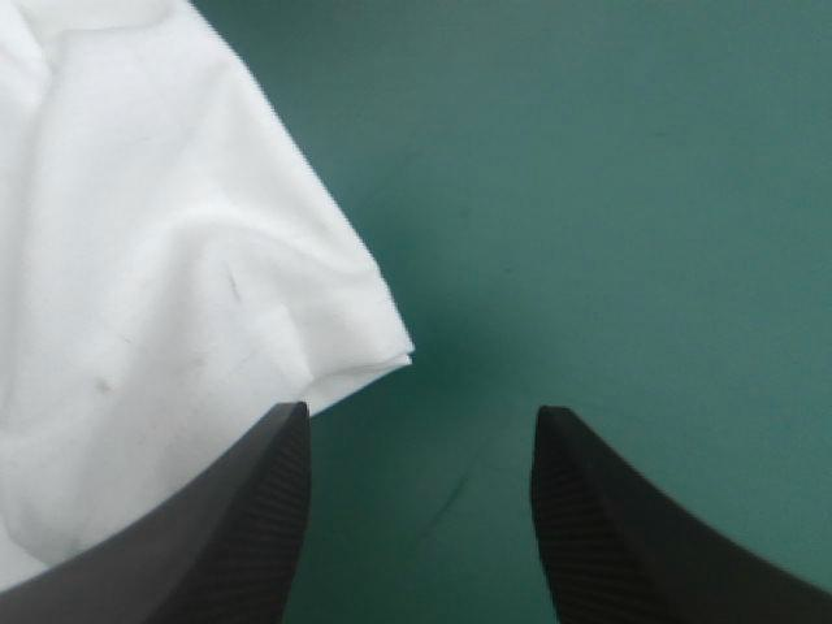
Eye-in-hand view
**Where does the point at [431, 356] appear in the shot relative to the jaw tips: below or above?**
Above

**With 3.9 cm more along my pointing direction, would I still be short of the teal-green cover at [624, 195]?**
Yep

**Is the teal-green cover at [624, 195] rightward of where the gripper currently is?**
Yep

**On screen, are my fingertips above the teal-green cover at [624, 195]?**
Nope

